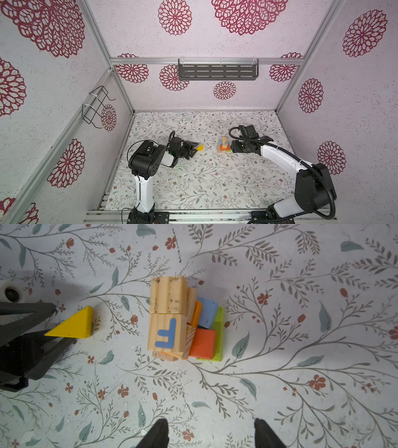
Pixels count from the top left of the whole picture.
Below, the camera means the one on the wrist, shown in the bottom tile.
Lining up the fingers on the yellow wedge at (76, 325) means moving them 18 cm to the left and 0 cm up.
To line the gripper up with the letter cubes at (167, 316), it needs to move 3 cm to the left.
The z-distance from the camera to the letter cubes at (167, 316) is 13 cm.
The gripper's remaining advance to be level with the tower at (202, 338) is 9 cm.
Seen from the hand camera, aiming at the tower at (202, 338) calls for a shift up.
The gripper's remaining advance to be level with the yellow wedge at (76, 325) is 14 cm.
